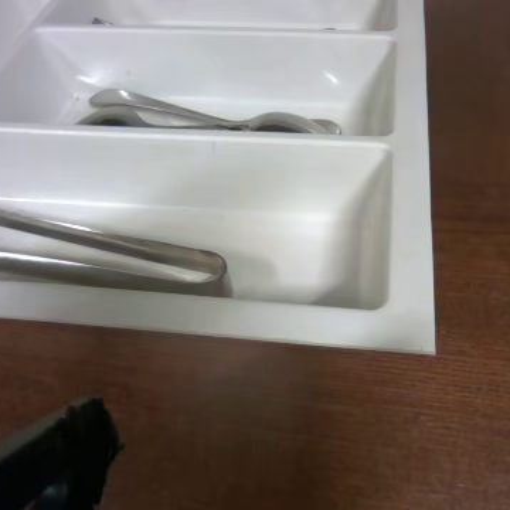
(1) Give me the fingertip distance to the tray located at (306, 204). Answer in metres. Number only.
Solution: 0.172
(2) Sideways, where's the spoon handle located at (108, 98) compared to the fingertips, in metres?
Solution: left by 0.155
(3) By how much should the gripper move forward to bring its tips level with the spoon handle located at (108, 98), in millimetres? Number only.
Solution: 264
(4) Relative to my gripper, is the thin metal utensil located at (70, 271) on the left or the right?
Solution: left
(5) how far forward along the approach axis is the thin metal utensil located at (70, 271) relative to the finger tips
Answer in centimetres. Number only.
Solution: 14.5
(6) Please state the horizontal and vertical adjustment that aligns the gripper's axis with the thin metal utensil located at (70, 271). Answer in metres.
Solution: left by 0.137 and down by 0.039
